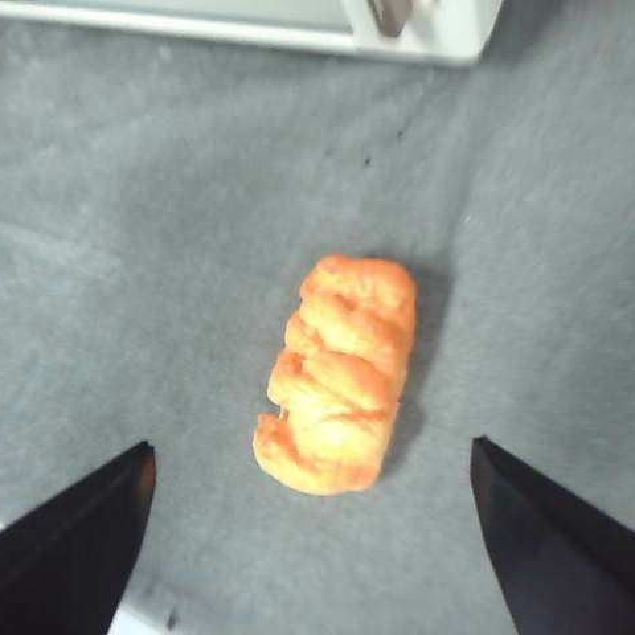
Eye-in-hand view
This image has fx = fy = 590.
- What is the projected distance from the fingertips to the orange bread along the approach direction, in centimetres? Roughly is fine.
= 12
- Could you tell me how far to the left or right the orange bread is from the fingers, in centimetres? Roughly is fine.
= 1 right
